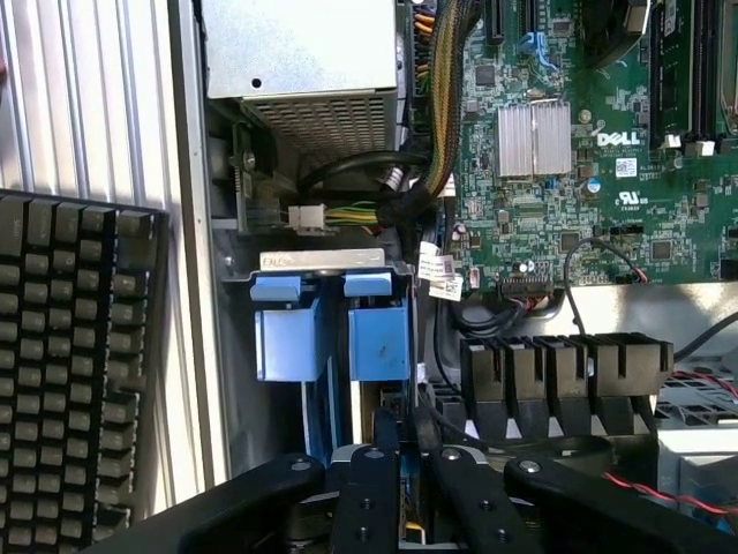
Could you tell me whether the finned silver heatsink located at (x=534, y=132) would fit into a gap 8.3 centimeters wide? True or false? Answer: True.
